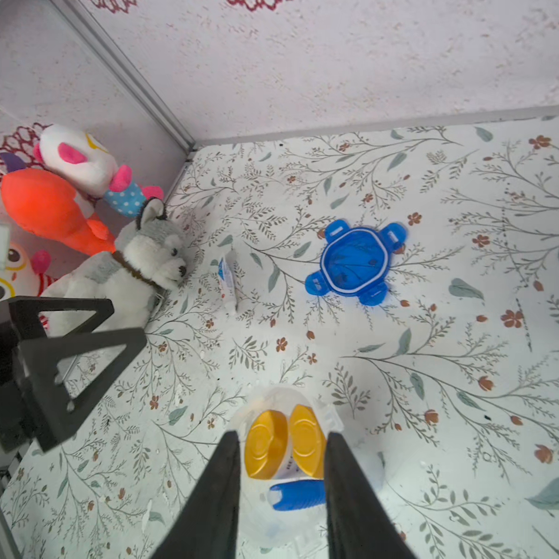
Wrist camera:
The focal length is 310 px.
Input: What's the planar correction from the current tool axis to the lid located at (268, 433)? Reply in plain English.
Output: Shift 1.1 cm left and 10.2 cm down.
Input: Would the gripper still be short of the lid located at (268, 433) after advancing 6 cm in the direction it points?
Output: yes
